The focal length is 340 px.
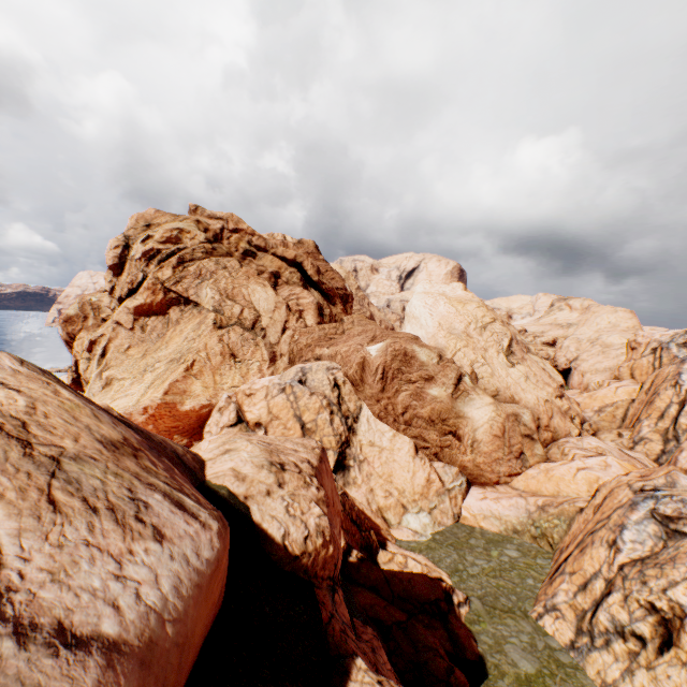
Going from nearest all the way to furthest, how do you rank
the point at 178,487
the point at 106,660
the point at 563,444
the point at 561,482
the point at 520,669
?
the point at 106,660, the point at 178,487, the point at 520,669, the point at 561,482, the point at 563,444

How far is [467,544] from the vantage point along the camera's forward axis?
2295cm

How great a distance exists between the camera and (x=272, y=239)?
54.7 m

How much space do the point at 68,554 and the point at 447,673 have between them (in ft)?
50.9

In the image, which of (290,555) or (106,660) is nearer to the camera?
(106,660)

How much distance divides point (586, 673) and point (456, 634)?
4946mm

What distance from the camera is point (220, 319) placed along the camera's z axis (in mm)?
35688

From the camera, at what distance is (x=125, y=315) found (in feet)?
115

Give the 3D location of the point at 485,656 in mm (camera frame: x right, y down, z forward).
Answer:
(5871, 12917, 14180)

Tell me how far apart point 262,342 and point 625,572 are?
105 ft

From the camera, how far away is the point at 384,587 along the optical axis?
52.9 ft

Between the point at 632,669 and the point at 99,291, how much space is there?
63618mm

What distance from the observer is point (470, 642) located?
1460 cm

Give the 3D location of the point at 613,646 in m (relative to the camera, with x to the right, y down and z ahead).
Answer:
(10.36, 11.64, 13.19)

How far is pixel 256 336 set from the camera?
1447 inches

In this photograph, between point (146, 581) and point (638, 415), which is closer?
point (146, 581)

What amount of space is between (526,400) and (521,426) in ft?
13.0

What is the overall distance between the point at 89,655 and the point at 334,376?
91.9 ft

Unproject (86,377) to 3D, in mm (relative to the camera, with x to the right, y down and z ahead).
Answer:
(-26780, 3522, 35781)

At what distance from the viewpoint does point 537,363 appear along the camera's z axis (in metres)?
39.1

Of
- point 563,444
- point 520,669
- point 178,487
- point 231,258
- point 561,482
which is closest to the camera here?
point 178,487

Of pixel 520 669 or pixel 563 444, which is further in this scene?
pixel 563 444

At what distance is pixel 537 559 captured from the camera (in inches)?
845
